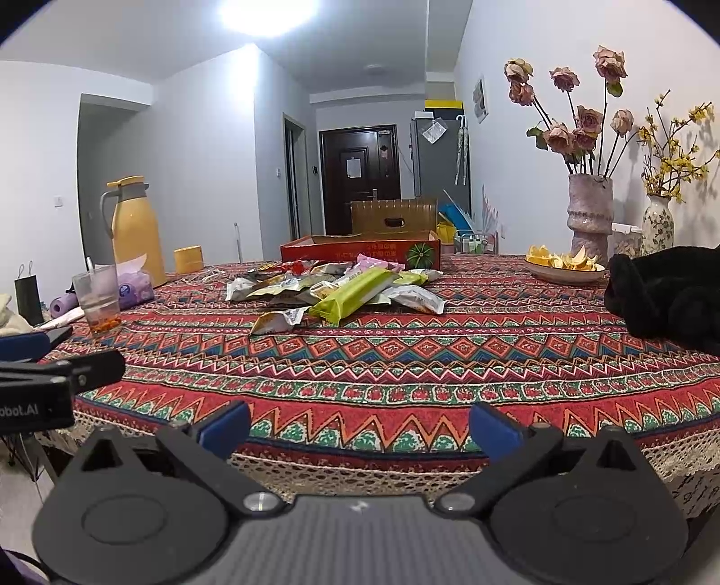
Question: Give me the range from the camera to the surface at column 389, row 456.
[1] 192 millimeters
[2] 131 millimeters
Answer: [1]

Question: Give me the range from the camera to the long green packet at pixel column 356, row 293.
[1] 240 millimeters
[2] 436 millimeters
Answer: [2]

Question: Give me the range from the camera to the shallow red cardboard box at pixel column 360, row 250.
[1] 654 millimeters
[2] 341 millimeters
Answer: [1]

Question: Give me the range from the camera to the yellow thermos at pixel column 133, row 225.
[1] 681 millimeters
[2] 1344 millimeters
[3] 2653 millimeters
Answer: [1]

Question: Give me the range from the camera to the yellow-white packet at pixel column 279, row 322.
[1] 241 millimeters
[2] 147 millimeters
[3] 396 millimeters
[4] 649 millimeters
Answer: [3]

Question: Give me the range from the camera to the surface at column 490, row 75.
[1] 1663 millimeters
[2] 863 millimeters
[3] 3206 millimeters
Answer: [1]

